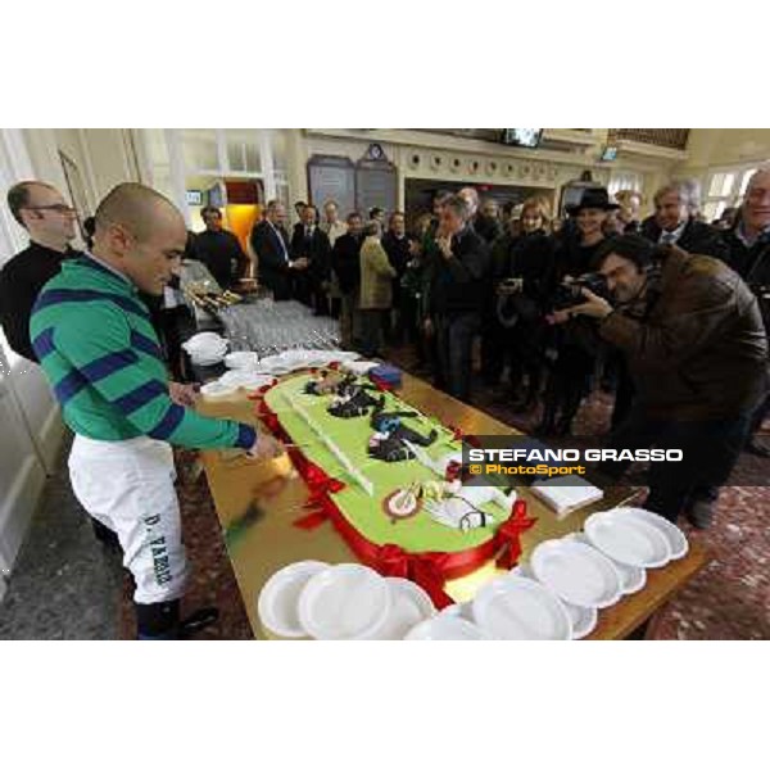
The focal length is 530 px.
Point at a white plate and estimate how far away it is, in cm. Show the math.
Pixel: (520, 611)
Edges: (474, 599), (570, 623)
Span in the image = sqrt((570 - 474)^2 + (623 - 599)^2) = 99 px
Real span ≈ 19.8 cm
Distance = focal length * real span / span in the image = 530 * 19.8 / 99 = 106.0 cm
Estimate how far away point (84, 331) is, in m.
1.090
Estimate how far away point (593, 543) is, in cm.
118.3
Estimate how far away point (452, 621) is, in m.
1.022
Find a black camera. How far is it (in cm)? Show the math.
Pixel: (575, 290)
Edges: (553, 300), (606, 281)
Span in the image = sqrt((606 - 553)^2 + (300 - 281)^2) = 56 px
Real span ≈ 20.4 cm
Distance = focal length * real span / span in the image = 530 * 20.4 / 56 = 193.1 cm
